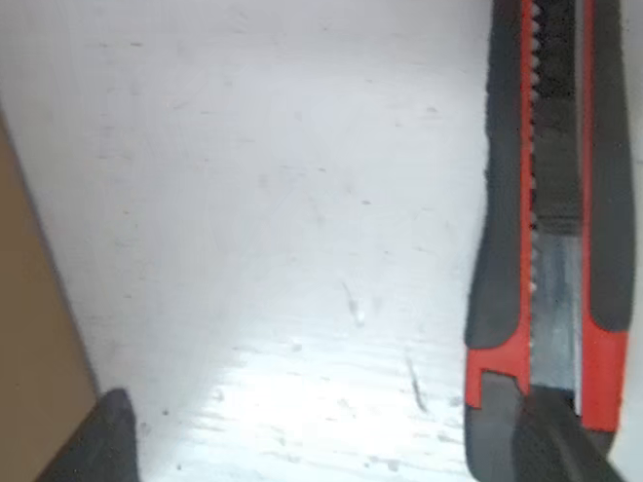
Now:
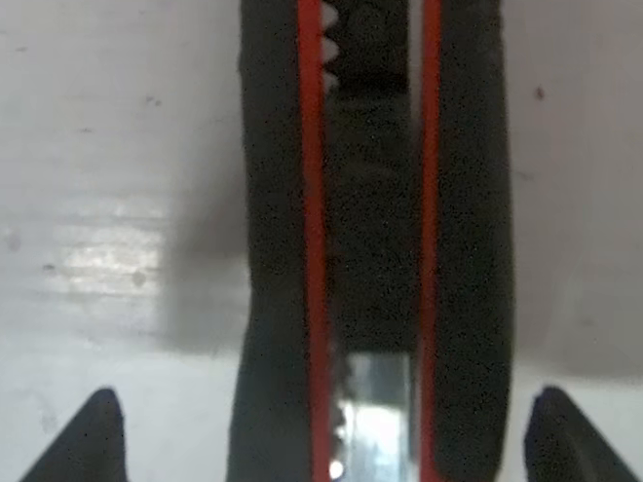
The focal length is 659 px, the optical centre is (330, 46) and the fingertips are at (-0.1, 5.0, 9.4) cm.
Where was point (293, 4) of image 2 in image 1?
[517, 52]
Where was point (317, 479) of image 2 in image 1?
[522, 321]
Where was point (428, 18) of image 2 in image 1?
[585, 60]
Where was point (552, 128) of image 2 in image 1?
out of view
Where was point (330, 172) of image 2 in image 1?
[535, 138]
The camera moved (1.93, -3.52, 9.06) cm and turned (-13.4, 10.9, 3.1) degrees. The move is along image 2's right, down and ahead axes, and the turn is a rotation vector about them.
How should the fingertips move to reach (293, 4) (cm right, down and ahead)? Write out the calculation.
In image 1: (517, 52)
Lens distortion: small
With the camera's turn undone = (517, 52) rotated by (13.4, -10.9, -3.1) degrees = (386, -109)
Parallax in y = -109 - 4 = -113 px
Pixels from centre = -109 - 46 = -155 px
Depth = (focal length * move down - pixels from centre * move ahead) / parallax = (659 * (-3.52) - (-155) * 9.06) / (-113) = (-2319.68 - (-1404.3)) / (-113) = -915.38 / (-113) = 8.1 cm
Right of the camera = (x - centre x) * depth / focal length = (293 - 330) * 8.1 / 659 = -0.5 cm
Down from the camera = (y - centre y) * depth / focal length = (4 - 46) * 8.1 / 659 = -0.5 cm
Offset = (right, down, depth) - fingertips = (-0.5, -0.5, 8.1) - (-0.1, 5.0, 9.4) = (-0.4, -5.5, -1.3) cm
Would closing now pinch that exact spot? no
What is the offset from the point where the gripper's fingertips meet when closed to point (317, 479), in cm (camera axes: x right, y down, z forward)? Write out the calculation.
In image 1: (522, 321)
Lens distortion: small
With the camera's turn undone = (522, 321) rotated by (13.4, -10.9, -3.1) degrees = (393, 140)
Parallax in y = 140 - 479 = -339 px
Pixels from centre = 140 - 46 = 94 px
Depth = (focal length * move down - pixels from centre * move ahead) / parallax = (659 * (-3.52) - 94 * 9.06) / (-339) = (-2319.68 - 851.64) / (-339) = -3171.32 / (-339) = 9.4 cm
Right of the camera: about -0.2 cm
Down from the camera: about 5.8 cm
Offset = (right, down, depth) - fingertips = (-0.2, 5.8, 9.4) - (-0.1, 5.0, 9.4) = (-0.1, 0.8, 0.0) cm
Would closing now pinch that exact spot? yes
